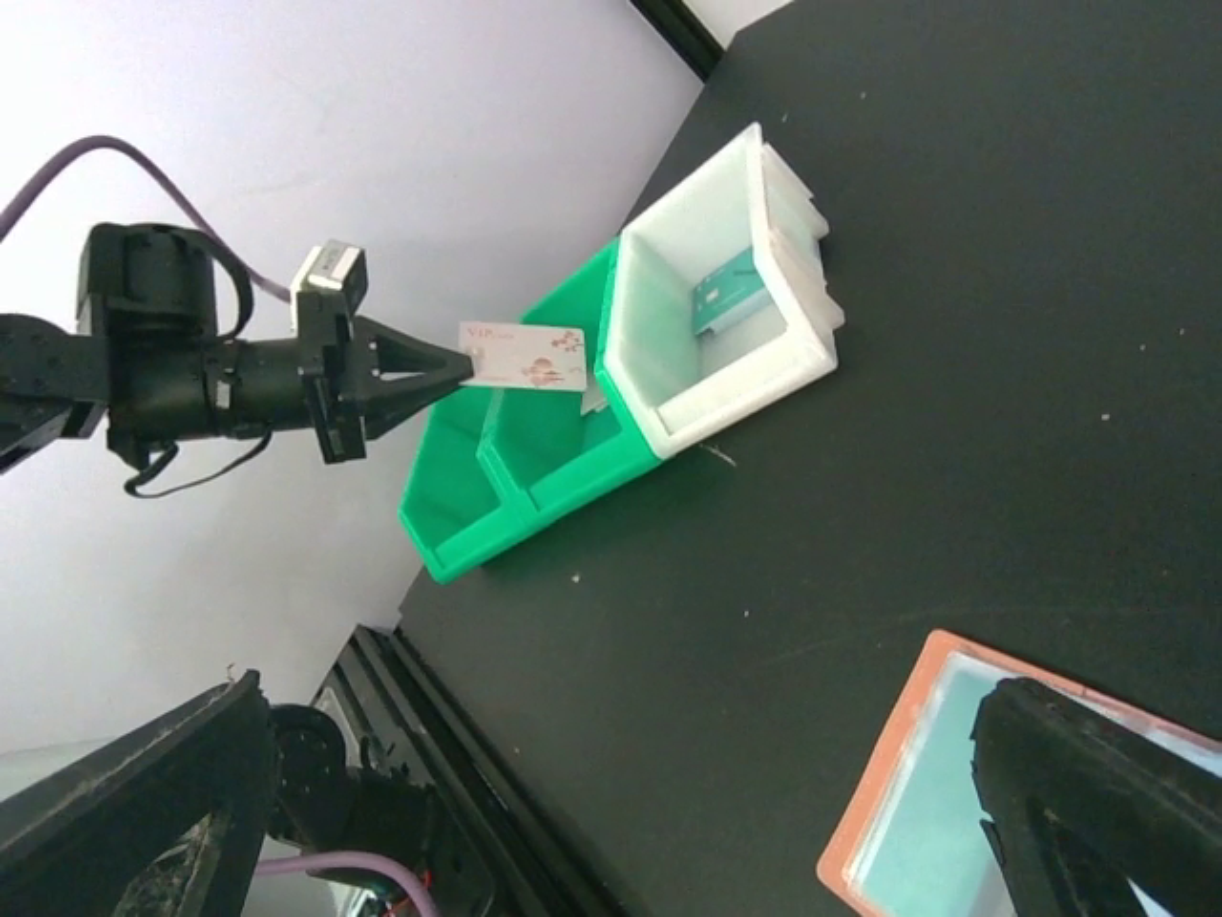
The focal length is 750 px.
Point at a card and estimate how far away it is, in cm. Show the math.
Location: (510, 354)
Edges: (468, 353), (584, 359)
Span in the image = √((584 - 468)² + (359 - 353)²) = 116 px
Actual span ≈ 7.8 cm
Distance from the camera = focal length × actual span / span in the image = 750 × 7.8 / 116 = 50.4 cm
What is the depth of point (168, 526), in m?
0.651
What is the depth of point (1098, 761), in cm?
7.1
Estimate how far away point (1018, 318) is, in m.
0.339
